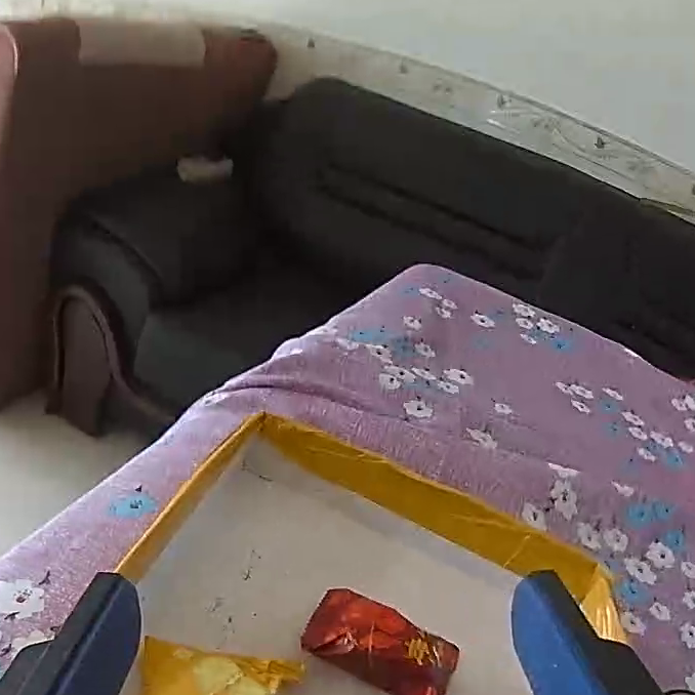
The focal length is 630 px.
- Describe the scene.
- A gripper is held over a shallow box or tray with shiny wrapped packets inside, resting on a surface covered with flowered fabric. Behind it is a sofa against a pale wall with a decorative border. Another piece of furniture, reddish-brown, stands at the left.
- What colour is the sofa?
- The sofa is black.
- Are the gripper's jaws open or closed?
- The gripper's jaws are open, with a wide gap between them.
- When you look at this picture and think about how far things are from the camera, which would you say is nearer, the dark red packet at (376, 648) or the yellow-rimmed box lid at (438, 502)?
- The dark red packet.
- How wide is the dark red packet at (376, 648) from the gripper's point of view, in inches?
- Approximately 1.3 inches.
